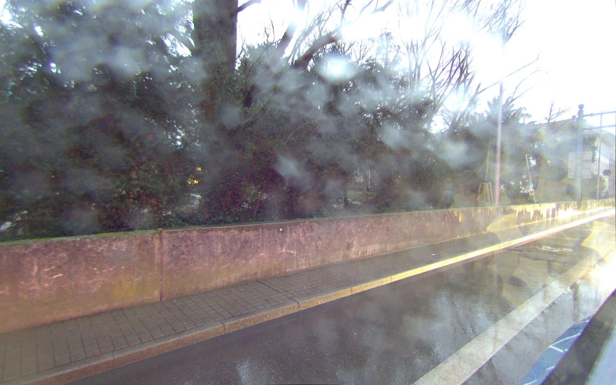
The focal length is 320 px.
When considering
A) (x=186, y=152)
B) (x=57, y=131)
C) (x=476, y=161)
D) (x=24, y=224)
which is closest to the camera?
(x=24, y=224)

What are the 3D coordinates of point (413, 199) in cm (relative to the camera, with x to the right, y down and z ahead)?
(340, 31, 990)

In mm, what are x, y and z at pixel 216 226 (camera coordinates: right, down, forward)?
(-1657, 694, 6055)

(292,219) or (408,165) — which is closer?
(292,219)

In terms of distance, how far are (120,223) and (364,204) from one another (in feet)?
22.3

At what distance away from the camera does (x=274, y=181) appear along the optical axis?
6460 mm

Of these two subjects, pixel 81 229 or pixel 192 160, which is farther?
pixel 192 160

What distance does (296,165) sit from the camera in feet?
22.0

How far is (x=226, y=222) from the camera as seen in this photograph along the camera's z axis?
6.20m

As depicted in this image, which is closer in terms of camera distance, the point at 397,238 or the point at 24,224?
the point at 24,224

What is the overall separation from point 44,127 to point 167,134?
2034 mm

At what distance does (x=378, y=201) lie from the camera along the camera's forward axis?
944 cm

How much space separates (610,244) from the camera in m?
9.00

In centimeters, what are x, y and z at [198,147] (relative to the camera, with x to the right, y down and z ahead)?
(-214, -82, 649)

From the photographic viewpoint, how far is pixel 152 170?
6503mm

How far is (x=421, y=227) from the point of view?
769 cm

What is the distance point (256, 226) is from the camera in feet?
21.3

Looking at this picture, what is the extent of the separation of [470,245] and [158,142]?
743 cm

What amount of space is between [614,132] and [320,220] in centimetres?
10141

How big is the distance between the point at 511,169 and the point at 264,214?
17.8m

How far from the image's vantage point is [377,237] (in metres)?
6.55

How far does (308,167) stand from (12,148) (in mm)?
4803

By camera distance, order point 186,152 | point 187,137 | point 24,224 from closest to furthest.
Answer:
point 24,224 → point 186,152 → point 187,137
